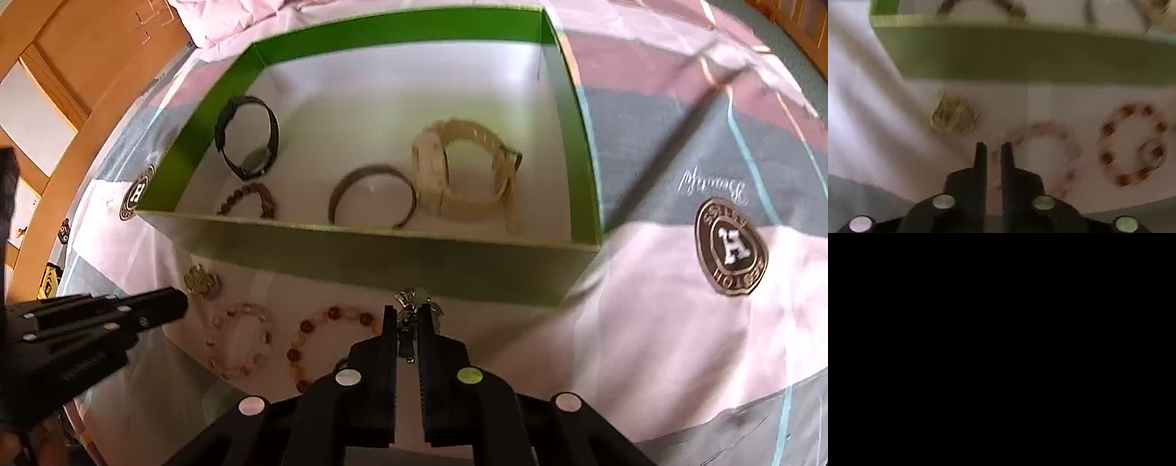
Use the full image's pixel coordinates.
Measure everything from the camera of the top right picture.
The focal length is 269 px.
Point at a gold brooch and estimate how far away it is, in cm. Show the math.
Pixel: (953, 112)
Opposite edges: (934, 110), (978, 124)
Size in pixels = sqrt((978 - 934)^2 + (124 - 110)^2) = 46 px
Actual size ≈ 2.7 cm
Distance from the camera = focal length * actual size / size in pixels = 269 * 2.7 / 46 = 15.8 cm
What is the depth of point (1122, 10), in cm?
19.5
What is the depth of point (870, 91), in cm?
15.3
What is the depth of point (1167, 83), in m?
0.17
